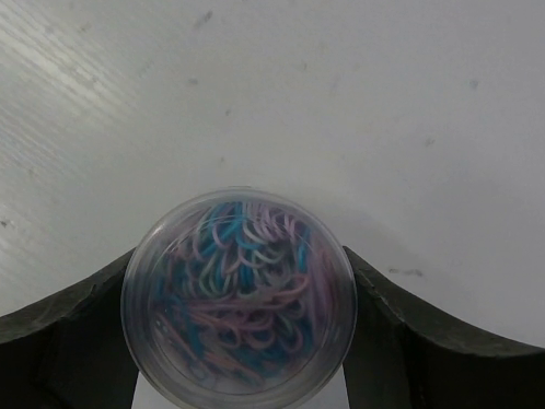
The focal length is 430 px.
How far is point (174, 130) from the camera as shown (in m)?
0.188

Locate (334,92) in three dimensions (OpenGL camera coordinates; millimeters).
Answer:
(29, 53, -203)

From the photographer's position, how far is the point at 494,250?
0.219 m

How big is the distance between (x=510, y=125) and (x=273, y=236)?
0.562 feet

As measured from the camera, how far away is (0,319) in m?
0.082

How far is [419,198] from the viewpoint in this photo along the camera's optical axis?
211 millimetres

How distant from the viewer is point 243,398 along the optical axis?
109 mm

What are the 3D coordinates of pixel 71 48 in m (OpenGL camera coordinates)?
(-0.086, 0.066, -0.179)

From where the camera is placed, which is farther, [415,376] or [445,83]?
[445,83]

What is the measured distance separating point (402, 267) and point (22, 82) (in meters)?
0.189

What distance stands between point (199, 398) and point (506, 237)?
0.180 meters

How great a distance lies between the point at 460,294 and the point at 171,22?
18.8 centimetres

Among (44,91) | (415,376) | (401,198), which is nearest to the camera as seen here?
(415,376)

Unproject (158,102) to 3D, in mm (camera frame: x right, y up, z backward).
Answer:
(-50, 45, -186)

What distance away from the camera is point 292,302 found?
11.1 centimetres

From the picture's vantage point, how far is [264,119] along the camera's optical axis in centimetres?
19.6

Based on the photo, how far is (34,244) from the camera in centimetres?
17.5

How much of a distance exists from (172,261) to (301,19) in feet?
0.464

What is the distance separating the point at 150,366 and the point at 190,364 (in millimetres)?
10

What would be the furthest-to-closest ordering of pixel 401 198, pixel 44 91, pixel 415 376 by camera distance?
1. pixel 401 198
2. pixel 44 91
3. pixel 415 376

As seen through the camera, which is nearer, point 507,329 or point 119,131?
point 119,131

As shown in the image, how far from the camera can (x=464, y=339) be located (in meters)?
0.072

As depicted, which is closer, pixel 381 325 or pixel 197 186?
pixel 381 325
